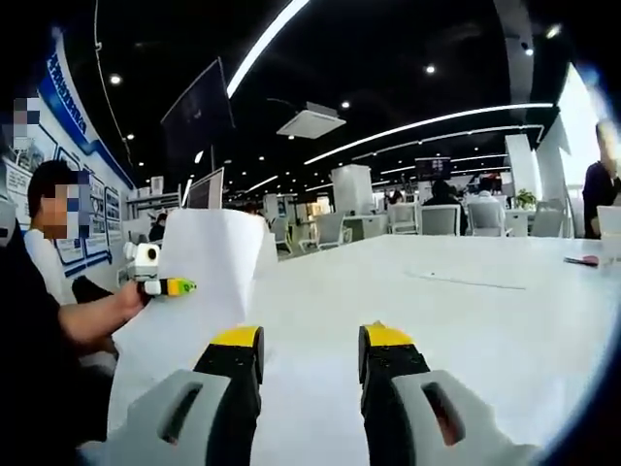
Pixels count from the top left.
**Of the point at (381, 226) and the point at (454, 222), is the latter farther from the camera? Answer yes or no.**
no

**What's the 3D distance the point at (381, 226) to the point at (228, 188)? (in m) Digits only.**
4.33

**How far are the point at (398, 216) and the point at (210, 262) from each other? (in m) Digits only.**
3.57

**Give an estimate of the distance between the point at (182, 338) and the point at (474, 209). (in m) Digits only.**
2.56

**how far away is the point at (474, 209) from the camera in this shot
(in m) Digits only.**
1.73

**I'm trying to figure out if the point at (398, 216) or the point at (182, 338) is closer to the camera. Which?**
point at (182, 338)

